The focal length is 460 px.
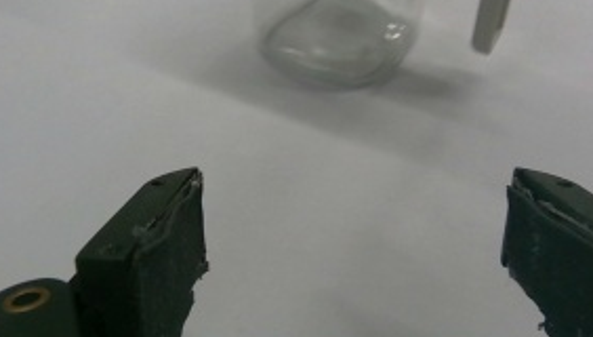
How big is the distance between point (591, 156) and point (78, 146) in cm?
21.5

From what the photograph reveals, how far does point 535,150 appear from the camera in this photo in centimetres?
18.5

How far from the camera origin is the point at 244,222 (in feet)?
0.566

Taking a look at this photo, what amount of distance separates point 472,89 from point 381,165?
6.3 cm

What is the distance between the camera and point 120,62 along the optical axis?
0.231 m

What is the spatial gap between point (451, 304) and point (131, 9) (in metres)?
0.223

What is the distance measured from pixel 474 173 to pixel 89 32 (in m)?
0.206

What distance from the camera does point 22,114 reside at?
21.2 centimetres

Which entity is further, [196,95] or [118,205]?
[196,95]

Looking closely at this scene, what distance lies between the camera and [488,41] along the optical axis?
7.25 inches

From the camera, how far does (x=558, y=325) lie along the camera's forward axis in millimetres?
78

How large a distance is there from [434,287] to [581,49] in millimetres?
154

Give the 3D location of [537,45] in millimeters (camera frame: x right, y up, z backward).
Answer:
(122, 62, -225)

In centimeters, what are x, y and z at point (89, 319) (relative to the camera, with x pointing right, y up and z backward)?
(-3.1, -2.2, -6.9)

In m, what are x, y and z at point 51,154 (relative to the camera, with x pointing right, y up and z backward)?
(-0.103, 0.006, -0.197)

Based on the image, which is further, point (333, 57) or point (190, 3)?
point (190, 3)

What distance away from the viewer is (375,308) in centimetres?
15.1

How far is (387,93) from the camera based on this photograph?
8.23 inches

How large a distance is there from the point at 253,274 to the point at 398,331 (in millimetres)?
52

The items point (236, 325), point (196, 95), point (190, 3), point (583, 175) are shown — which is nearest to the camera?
point (236, 325)

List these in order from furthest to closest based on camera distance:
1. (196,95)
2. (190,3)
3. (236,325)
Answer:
1. (190,3)
2. (196,95)
3. (236,325)

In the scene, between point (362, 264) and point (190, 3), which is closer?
point (362, 264)

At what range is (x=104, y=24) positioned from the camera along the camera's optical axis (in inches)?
9.85
